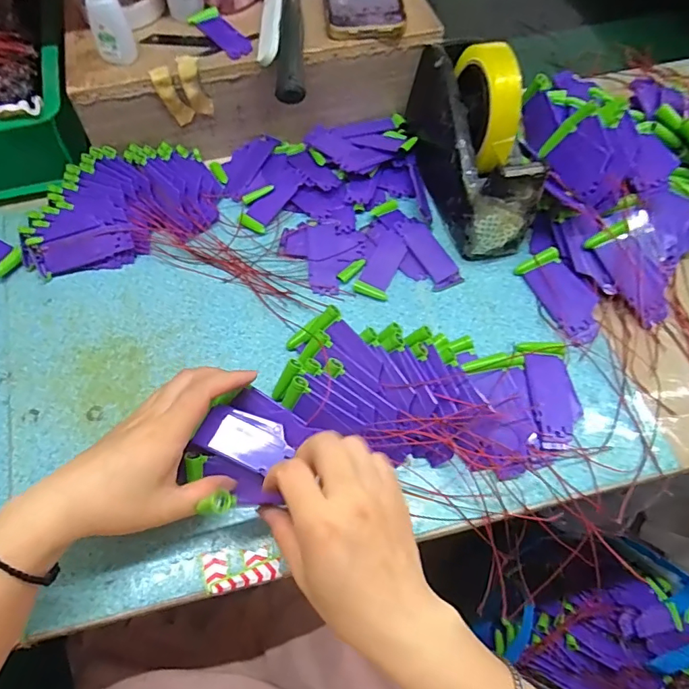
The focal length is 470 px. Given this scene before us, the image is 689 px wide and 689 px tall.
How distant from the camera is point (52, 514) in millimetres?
241

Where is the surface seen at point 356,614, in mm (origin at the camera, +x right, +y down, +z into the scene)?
(6, 138, 231)

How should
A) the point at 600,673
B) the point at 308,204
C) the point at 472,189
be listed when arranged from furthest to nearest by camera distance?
the point at 600,673
the point at 308,204
the point at 472,189

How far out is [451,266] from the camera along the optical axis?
44.6cm

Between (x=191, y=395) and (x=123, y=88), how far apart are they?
0.311 meters

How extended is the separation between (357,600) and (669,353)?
0.333 meters

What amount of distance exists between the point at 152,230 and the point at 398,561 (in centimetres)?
36.1

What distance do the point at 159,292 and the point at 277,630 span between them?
1.275ft

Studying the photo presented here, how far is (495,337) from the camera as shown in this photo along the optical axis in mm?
416

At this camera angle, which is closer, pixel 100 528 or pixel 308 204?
pixel 100 528

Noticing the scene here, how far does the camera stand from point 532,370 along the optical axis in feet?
1.281

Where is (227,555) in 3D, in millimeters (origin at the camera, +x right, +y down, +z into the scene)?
(-82, 147, 311)

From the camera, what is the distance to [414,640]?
234mm

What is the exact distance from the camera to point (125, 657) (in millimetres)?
443

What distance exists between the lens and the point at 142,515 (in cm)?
26.2

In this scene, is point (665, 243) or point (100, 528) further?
point (665, 243)

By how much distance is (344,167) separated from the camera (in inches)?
18.81

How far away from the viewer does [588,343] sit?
41.3cm

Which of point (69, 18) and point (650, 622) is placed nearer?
point (69, 18)

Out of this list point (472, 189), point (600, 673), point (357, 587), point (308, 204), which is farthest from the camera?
point (600, 673)

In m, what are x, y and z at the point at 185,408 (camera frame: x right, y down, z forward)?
(-0.102, 0.041, 0.289)

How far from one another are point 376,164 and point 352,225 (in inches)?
2.89

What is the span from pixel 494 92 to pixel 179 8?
303 millimetres
